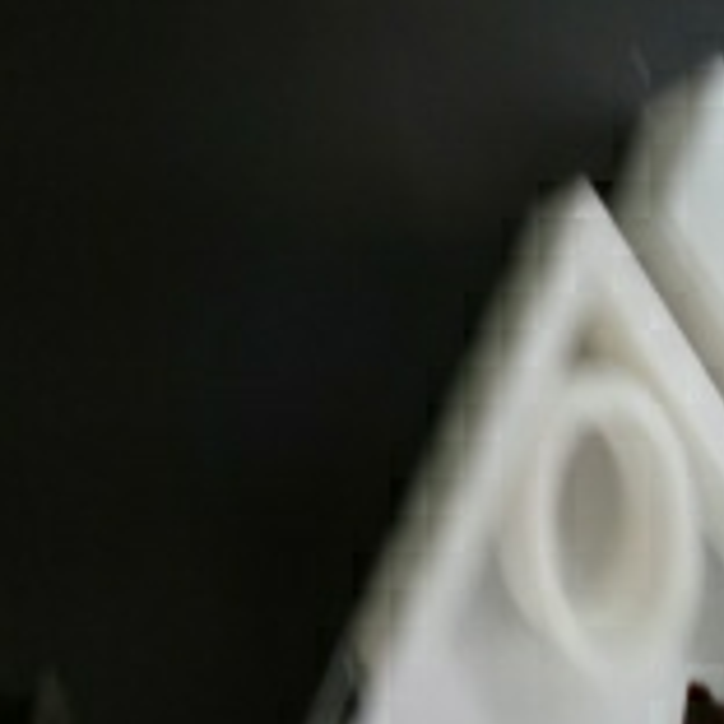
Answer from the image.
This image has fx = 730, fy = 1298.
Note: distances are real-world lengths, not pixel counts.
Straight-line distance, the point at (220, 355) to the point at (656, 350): 0.093 m.
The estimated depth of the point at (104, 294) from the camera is 0.162 m.
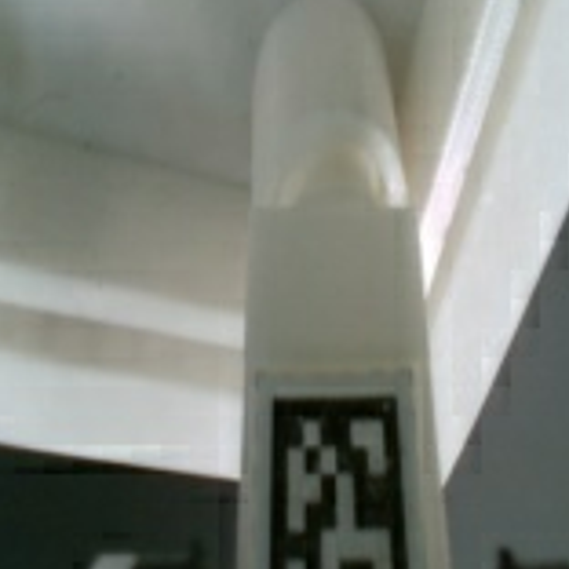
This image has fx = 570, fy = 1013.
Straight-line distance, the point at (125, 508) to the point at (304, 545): 0.146 m.
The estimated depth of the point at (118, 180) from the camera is 0.143 m.
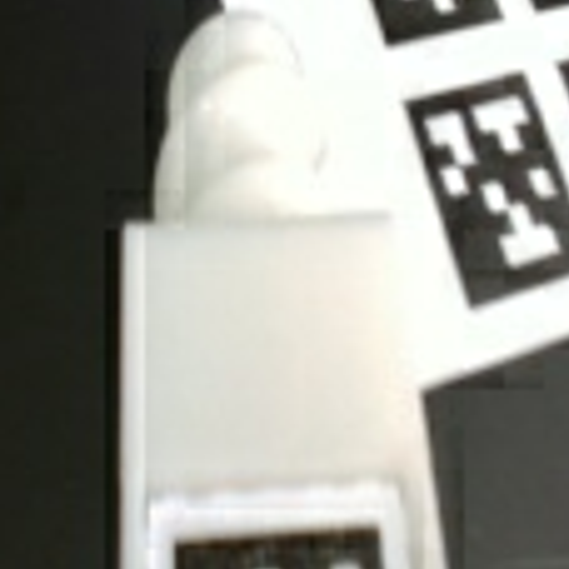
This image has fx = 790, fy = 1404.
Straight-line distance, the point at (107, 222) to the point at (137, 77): 0.033 m.
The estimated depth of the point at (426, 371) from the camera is 0.226 m.
